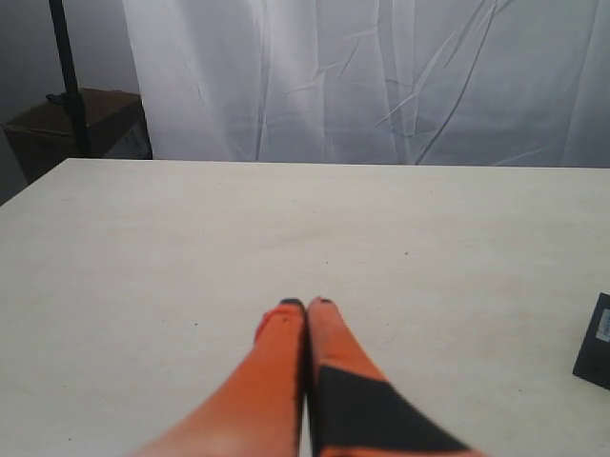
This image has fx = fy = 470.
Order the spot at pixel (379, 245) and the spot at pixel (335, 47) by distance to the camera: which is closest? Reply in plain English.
the spot at pixel (379, 245)
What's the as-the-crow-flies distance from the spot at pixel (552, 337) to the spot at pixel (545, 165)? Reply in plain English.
About 527 mm, straight-line.
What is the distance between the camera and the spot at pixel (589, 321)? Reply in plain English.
Close to 408 mm.
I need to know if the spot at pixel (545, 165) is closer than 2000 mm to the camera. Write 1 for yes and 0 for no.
1
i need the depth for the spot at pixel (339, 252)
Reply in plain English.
Somewhere near 505 mm.
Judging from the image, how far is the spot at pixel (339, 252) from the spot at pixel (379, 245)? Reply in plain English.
It's about 47 mm.
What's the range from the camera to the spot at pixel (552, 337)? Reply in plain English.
Somewhere near 392 mm.
